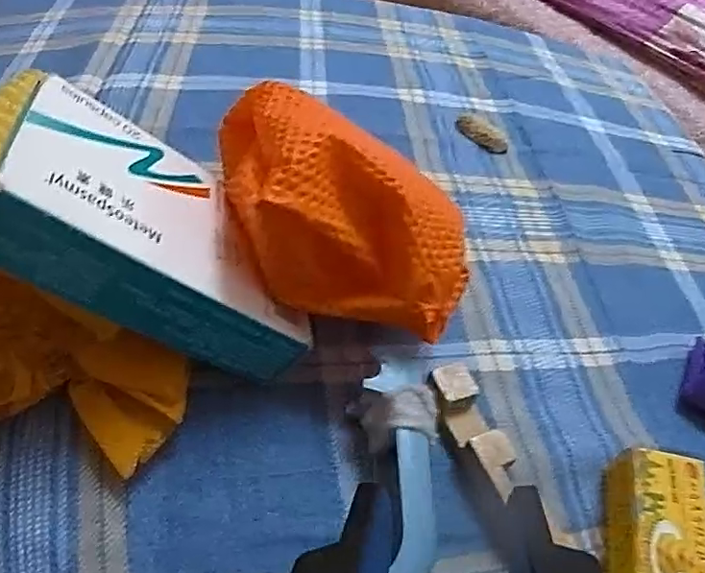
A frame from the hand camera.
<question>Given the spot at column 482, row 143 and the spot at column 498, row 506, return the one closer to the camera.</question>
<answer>The spot at column 498, row 506.</answer>
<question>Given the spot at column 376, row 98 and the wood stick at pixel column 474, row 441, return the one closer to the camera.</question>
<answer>The wood stick at pixel column 474, row 441.</answer>
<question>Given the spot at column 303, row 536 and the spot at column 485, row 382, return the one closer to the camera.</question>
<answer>The spot at column 303, row 536.</answer>
